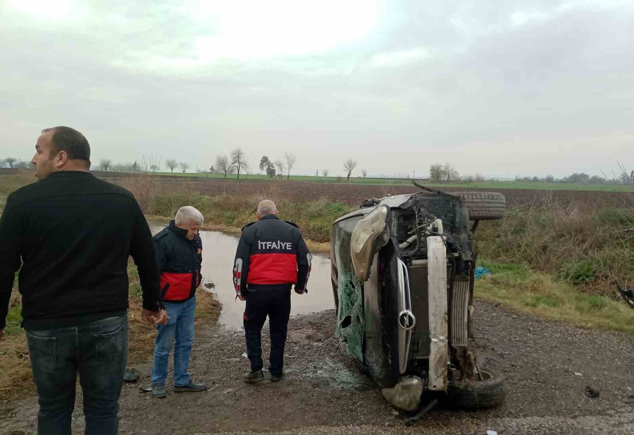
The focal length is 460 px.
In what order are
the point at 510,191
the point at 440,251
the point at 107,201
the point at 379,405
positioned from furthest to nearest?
the point at 510,191, the point at 379,405, the point at 440,251, the point at 107,201

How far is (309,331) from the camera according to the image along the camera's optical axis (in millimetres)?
6562

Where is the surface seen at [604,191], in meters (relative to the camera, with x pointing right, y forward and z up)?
(10.85, 17.33, 0.96)

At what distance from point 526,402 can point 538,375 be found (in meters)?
0.81

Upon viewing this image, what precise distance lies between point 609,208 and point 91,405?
11632 mm

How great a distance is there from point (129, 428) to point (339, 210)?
50.5 ft

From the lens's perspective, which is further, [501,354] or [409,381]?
[501,354]

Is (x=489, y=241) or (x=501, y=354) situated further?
(x=489, y=241)

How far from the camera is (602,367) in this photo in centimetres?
513

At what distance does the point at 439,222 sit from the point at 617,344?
4112mm

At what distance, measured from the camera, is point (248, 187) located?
33.2 meters

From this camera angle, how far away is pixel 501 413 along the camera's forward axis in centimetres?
389

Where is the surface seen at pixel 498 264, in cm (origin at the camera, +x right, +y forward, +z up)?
(434, 1099, -111)

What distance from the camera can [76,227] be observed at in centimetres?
241

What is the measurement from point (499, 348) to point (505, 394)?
1.85m

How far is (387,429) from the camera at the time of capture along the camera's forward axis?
3611mm

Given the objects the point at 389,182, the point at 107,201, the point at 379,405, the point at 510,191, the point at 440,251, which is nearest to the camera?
the point at 107,201

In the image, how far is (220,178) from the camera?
216ft

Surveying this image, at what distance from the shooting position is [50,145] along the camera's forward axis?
2.53 m

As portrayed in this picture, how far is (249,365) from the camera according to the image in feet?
17.3

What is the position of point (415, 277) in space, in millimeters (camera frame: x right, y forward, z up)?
(744, 3482, -458)

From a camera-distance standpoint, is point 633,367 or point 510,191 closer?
point 633,367

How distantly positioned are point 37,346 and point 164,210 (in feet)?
75.6
